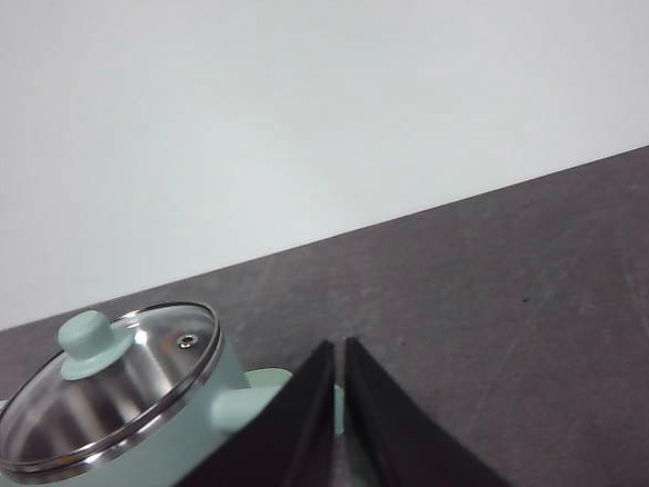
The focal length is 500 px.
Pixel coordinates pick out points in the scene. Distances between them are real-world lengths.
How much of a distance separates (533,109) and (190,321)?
56.9 cm

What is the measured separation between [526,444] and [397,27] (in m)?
0.54

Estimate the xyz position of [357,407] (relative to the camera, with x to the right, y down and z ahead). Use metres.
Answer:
(0.006, 0.031, 0.096)

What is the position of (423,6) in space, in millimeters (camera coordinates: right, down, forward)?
(132, -315, 661)

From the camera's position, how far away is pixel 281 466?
0.238 feet

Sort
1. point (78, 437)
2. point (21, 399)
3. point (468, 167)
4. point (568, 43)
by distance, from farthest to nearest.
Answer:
point (468, 167) > point (568, 43) > point (21, 399) > point (78, 437)

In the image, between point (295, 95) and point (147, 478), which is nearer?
point (147, 478)

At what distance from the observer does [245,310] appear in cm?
69.0

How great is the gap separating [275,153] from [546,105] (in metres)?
0.40

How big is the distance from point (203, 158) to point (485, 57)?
441mm

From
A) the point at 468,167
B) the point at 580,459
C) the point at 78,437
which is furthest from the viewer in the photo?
the point at 468,167

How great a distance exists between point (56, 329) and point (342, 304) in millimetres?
554

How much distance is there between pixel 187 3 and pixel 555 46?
1.651ft

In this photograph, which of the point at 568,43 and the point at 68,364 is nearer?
the point at 68,364

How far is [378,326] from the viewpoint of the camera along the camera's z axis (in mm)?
545

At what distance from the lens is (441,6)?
658 mm

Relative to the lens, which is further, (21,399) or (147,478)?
(21,399)

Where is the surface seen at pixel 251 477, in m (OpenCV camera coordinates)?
(-0.010, 0.032, 0.070)

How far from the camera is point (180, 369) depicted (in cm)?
31.3

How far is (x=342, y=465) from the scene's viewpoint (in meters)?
0.40

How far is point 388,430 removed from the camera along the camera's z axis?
0.08 meters

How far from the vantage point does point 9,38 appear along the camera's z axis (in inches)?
29.50

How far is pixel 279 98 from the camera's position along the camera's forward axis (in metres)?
0.74
